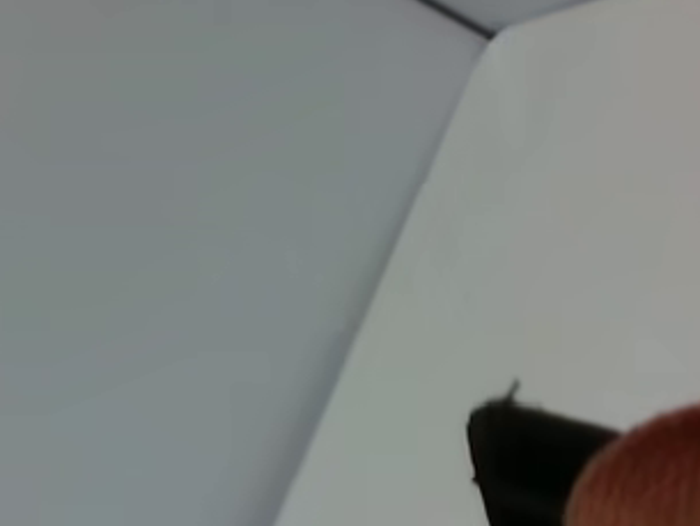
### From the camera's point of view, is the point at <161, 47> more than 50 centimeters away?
Yes.

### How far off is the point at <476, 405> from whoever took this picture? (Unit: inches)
25.2 inches.

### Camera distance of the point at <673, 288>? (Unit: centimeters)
55.2 centimeters.

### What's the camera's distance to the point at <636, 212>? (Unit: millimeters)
599 millimeters.

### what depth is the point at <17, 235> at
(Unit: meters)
0.718 meters.

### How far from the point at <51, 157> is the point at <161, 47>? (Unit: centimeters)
8.5 centimeters.

